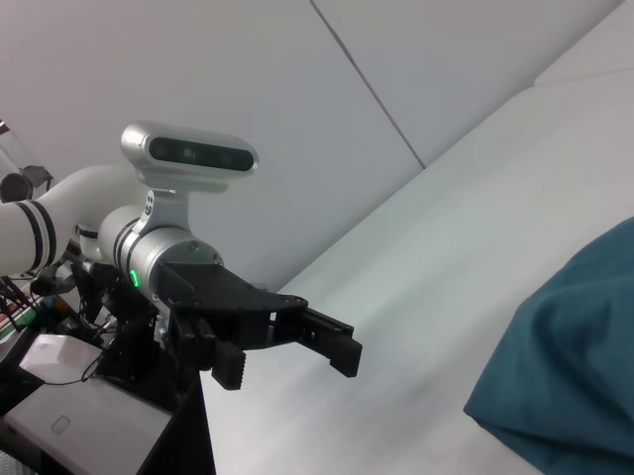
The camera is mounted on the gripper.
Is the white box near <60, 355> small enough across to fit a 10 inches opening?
yes
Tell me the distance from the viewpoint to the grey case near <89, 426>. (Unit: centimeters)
170.1 centimeters
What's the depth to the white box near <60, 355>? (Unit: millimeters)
1790 millimeters
